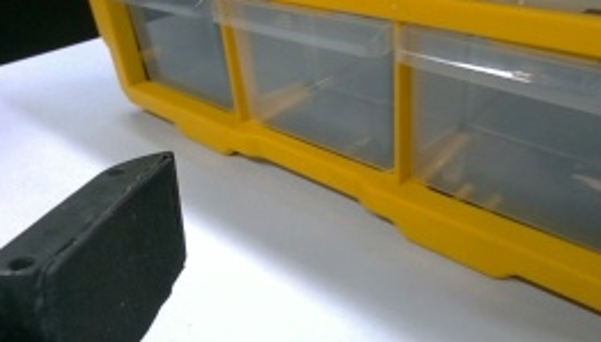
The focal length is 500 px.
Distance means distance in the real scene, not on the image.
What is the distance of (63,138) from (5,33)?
3.539 feet

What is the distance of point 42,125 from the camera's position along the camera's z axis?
40.8cm

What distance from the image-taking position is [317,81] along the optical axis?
0.263 metres

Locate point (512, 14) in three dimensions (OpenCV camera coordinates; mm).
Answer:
(73, -54, 161)

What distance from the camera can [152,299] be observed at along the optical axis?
0.292ft

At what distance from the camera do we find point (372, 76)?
0.233 metres

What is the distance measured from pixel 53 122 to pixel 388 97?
0.290 meters

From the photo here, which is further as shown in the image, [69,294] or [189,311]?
[189,311]

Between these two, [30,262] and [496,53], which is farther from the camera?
[496,53]

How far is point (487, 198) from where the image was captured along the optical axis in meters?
0.215

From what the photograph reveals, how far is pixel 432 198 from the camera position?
23.1cm

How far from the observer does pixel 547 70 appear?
6.25 inches

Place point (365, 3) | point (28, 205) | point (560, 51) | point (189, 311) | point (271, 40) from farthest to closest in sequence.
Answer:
point (28, 205) → point (271, 40) → point (189, 311) → point (365, 3) → point (560, 51)

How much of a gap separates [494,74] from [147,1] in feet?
0.763

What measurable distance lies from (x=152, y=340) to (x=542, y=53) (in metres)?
0.187

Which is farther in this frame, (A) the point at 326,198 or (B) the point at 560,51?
(A) the point at 326,198

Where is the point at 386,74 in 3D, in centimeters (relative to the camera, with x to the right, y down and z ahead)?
(4.0, -4.4, 22.5)

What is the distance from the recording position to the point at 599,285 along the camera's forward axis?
0.177 metres

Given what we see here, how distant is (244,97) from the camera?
0.310m

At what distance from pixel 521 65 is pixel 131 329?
14.5 cm

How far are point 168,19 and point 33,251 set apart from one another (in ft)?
0.966

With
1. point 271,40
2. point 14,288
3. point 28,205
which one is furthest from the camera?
point 28,205

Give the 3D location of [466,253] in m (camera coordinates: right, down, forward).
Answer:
(0.075, 0.037, 0.218)
